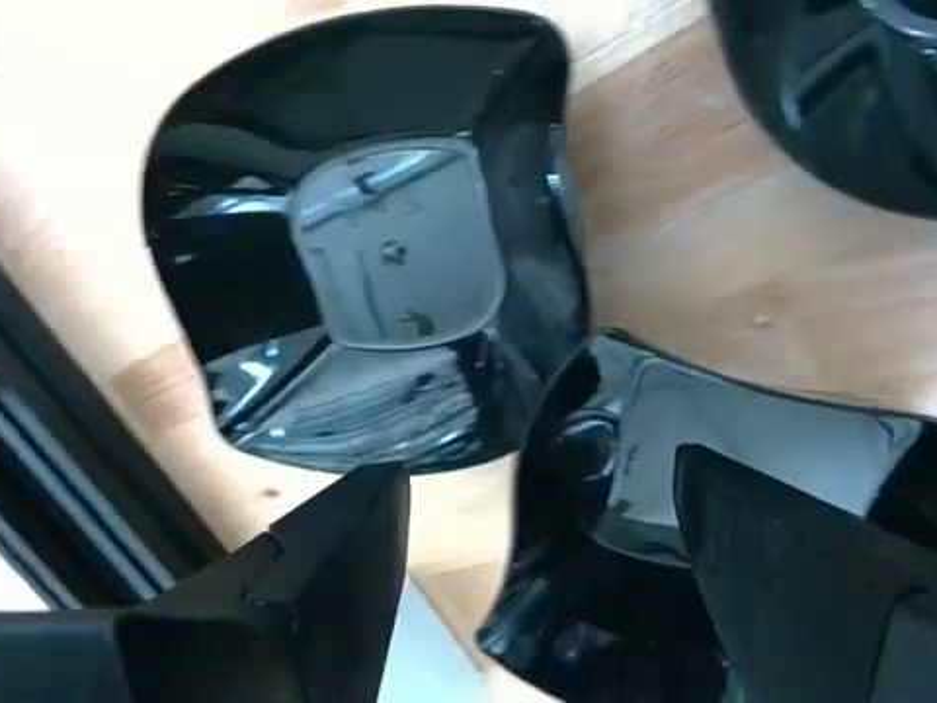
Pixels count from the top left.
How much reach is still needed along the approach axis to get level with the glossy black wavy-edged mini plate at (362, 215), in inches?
Around 0.9 inches to go.
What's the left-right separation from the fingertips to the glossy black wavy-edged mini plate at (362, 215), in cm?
Roughly 3.2 centimetres to the left for the glossy black wavy-edged mini plate at (362, 215).
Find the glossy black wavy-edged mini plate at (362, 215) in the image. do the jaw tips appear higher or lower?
In the image, the jaw tips appear lower than the glossy black wavy-edged mini plate at (362, 215).
